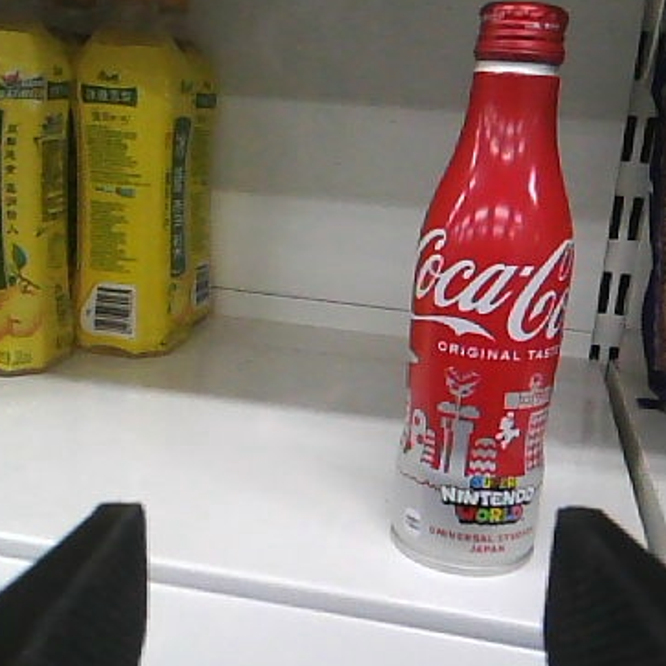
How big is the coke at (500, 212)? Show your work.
Real size ~ 18.3 cm
Opposite edges: (452, 569), (529, 2)
Size in pixels = sqrt((529 - 452)**2 + (569 - 2)**2) = 572 px
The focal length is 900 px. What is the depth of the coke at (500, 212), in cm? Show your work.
Depth = focal length * real size / size in pixels = 900 * 18.3 / 572 = 28.8 cm
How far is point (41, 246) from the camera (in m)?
0.467
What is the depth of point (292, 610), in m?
0.283
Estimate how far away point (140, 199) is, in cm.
50.3
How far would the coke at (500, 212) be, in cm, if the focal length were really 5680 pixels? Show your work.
Depth = focal length * real size / size in pixels = 5680 * 18.3 / 572 = 181.7 cm
